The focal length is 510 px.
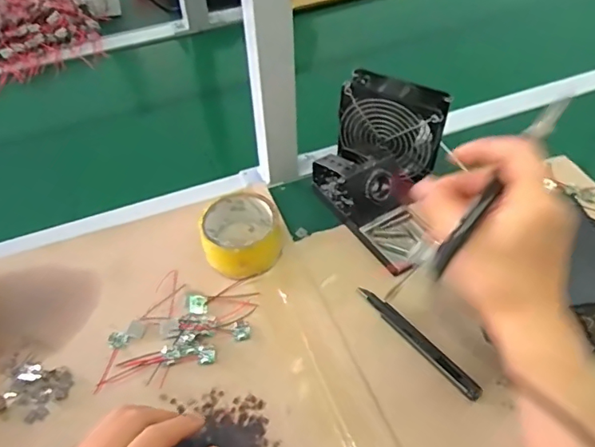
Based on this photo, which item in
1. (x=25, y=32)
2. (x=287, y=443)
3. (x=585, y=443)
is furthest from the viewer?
(x=25, y=32)

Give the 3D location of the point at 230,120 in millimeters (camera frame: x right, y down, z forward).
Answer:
(-139, -213, 1058)

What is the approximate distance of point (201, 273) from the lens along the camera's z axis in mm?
557

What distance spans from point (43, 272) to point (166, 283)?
146mm

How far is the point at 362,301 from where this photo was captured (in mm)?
538

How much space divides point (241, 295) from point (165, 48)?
2.030 feet

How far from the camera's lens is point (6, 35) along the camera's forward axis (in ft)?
2.850

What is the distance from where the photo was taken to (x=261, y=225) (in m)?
0.615

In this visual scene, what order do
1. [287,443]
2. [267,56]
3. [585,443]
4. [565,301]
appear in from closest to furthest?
[585,443] → [565,301] → [287,443] → [267,56]

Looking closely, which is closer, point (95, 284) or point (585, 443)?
point (585, 443)

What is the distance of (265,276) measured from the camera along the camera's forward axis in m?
0.563

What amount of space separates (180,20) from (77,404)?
2.424 feet

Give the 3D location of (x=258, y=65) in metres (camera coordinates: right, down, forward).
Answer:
(-0.041, -0.164, 0.531)

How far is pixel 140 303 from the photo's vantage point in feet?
1.755

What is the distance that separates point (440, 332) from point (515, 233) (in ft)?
0.646

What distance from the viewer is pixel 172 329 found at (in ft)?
1.681

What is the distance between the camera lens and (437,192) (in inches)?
16.22

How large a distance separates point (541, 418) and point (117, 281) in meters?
0.426

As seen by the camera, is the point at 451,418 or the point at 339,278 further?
the point at 339,278

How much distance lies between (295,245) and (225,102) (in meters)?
0.534

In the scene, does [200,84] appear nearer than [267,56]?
No

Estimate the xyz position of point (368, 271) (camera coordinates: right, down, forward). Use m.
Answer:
(0.078, 0.052, 0.560)

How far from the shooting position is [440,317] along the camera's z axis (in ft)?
1.714
